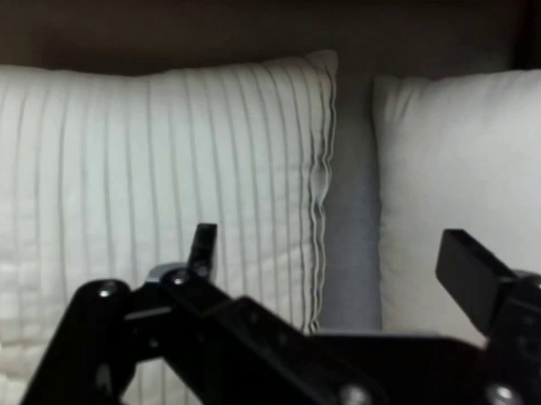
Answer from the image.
Which of the spot at (132, 112) and the spot at (408, 203) is at the front, depth-wise?
The spot at (132, 112)
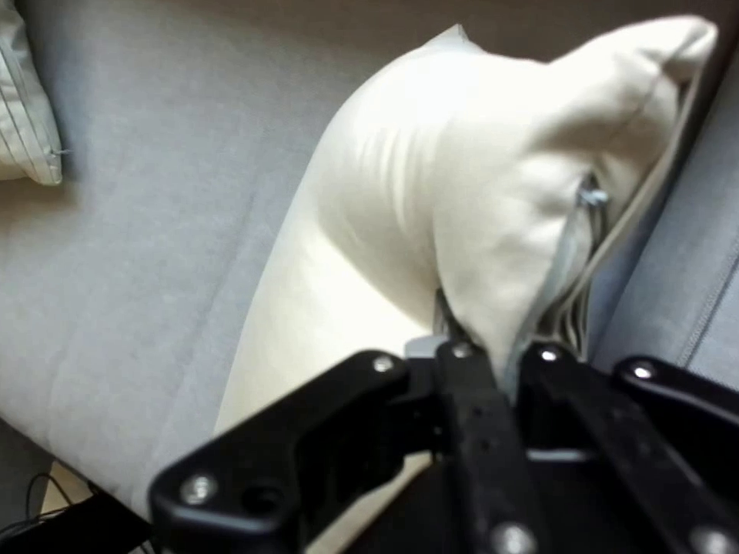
Which of the spot at (188, 252) and the spot at (636, 141) is at the front, depth-wise?
The spot at (636, 141)
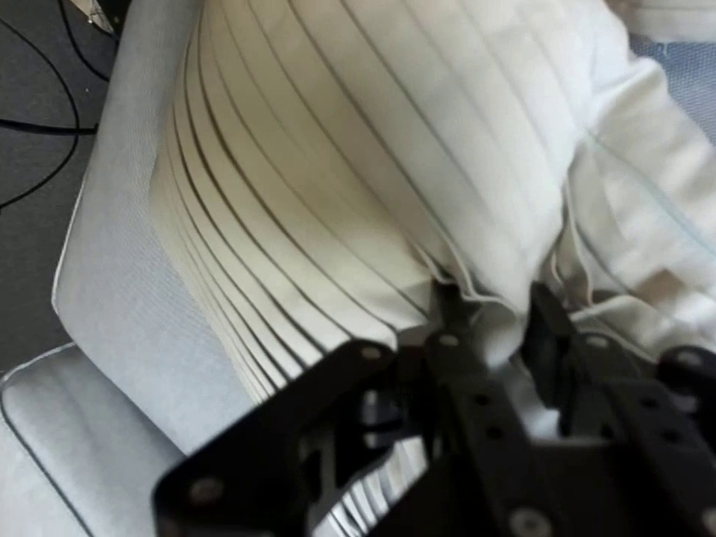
Which of the spot at (526, 336) and the spot at (581, 429) is at the front, depth-wise?
The spot at (581, 429)
